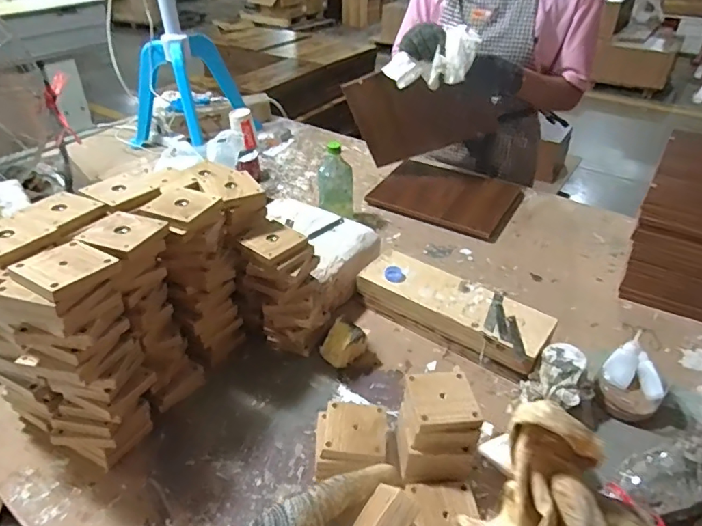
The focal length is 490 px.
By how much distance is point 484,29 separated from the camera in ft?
3.932

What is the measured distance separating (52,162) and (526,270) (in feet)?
4.240

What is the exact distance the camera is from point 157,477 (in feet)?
2.112

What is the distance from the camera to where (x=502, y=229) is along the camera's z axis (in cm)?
116.1

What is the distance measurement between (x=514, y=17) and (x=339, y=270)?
0.770 meters

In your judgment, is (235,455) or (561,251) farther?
(561,251)

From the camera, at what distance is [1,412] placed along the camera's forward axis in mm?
715

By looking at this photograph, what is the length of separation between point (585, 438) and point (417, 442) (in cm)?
38.6

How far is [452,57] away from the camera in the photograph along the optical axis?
106.7 centimetres

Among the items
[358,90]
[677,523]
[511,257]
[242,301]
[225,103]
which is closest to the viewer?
[677,523]

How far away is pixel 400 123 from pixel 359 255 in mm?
416

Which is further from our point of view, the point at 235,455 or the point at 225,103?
the point at 225,103

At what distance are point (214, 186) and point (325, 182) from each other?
39.8 centimetres

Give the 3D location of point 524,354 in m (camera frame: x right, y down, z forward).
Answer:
(0.272, 0.144, 0.779)

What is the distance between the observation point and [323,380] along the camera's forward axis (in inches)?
32.01

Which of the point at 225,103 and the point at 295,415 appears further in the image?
the point at 225,103

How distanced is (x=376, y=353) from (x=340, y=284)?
14.7 cm

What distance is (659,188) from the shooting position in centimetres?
87.0

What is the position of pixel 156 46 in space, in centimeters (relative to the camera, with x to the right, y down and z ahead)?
(-52.3, -58.0, 130.8)

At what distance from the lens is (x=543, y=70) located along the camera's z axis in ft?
4.039

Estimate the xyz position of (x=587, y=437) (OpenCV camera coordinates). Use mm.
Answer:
(127, 94, 267)

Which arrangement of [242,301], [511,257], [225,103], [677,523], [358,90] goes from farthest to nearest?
1. [225,103]
2. [358,90]
3. [511,257]
4. [242,301]
5. [677,523]

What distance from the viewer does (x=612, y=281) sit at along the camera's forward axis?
1014 mm
